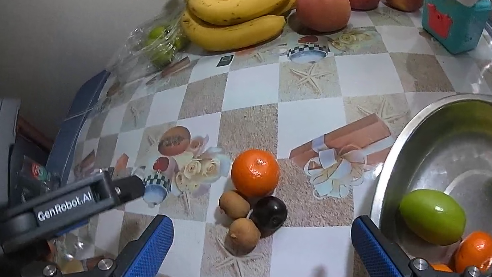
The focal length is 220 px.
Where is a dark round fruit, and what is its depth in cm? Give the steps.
Pixel: (268, 215)
Opposite edges: (255, 224), (284, 203)
Span in the image = sqrt((284 - 255)**2 + (224 - 203)**2) = 36 px
Actual span ~ 2.8 cm
Depth = focal length * actual span / span in the image = 220 * 2.8 / 36 = 17.1 cm
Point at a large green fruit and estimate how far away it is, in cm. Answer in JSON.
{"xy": [432, 213], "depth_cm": 11.5}
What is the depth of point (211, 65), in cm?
29.7
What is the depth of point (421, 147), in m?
0.15
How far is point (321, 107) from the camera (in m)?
0.21
